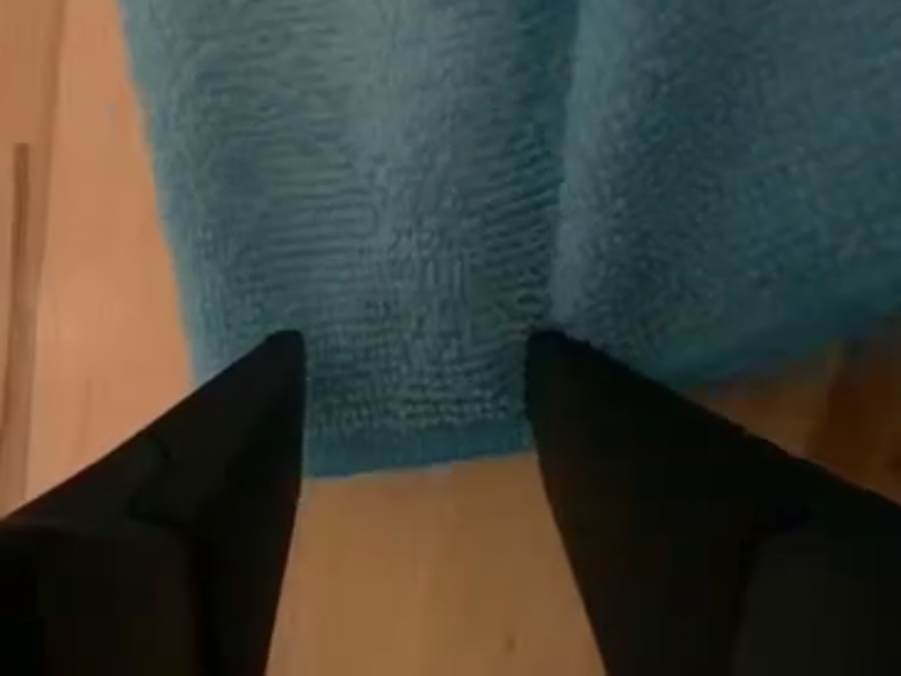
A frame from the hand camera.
Need to align with the blue towel near 640,67: what's my horizontal and vertical correction?
Answer:
Right by 0.023 m and up by 0.042 m.
